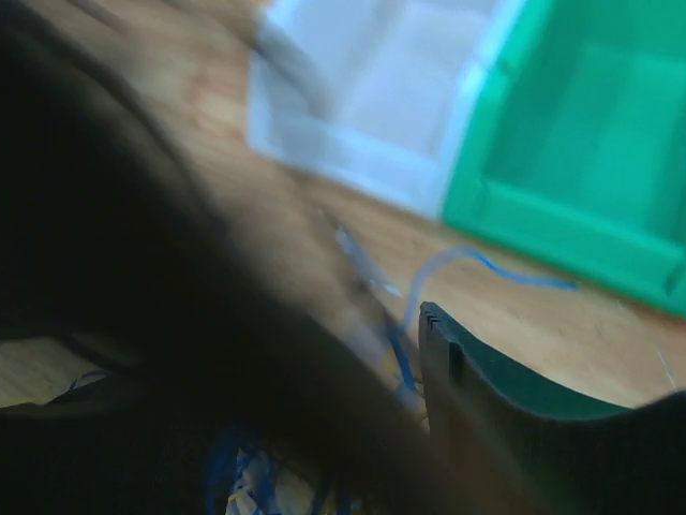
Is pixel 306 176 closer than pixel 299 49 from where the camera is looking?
No

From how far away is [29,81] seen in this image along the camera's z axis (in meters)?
0.331

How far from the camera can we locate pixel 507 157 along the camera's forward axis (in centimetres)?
26.8

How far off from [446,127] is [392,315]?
0.329ft

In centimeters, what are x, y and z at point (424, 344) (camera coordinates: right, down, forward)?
(2.3, 2.4, 12.6)

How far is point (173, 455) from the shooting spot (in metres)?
0.080

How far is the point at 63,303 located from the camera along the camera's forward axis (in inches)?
10.75

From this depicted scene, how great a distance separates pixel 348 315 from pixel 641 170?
0.606 ft

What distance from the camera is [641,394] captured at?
0.696ft

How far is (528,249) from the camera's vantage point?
21.6 cm

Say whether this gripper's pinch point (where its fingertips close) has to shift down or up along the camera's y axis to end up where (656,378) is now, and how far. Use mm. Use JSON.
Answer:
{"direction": "down", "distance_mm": 39}

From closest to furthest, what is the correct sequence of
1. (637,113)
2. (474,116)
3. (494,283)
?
(474,116) < (494,283) < (637,113)

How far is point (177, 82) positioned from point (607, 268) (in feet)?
1.006

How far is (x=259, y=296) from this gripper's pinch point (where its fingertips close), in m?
0.121

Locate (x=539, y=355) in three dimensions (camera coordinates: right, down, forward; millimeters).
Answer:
(98, 49, 226)

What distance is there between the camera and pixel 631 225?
0.794 feet

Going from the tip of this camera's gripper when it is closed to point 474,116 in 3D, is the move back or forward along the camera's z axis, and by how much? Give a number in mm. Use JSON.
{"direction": "forward", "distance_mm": 53}

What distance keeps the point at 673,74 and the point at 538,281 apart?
16.4cm

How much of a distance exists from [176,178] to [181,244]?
5.3cm

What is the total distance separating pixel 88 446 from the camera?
0.179ft

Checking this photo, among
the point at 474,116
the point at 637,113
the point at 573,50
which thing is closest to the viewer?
the point at 474,116

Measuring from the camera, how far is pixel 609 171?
10.10 inches

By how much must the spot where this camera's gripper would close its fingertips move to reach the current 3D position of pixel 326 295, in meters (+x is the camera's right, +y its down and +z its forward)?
(-0.008, 0.002, 0.108)

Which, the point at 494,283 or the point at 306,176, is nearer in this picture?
the point at 494,283

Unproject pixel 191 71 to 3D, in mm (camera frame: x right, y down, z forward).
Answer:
(-111, -137, 341)

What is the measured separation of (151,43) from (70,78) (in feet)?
0.214
